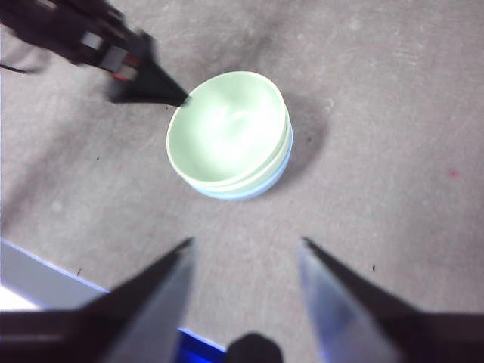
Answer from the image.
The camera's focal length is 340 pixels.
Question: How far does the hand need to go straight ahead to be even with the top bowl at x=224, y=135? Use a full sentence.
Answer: In the gripper's forward direction, the gap from the tips to the top bowl measures 11.8 in.

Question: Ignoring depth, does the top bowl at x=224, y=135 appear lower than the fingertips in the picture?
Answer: No.

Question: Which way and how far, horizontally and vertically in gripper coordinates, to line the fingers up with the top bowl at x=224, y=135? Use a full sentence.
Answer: To line the gripper up with the top bowl at x=224, y=135 in its own frame, it should move 1.1 in to the left and 1.1 in down.

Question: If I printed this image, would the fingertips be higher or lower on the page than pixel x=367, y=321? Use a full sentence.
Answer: The fingertips are higher in the image.

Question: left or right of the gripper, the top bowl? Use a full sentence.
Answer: To center on the top bowl, the arm must translate left.

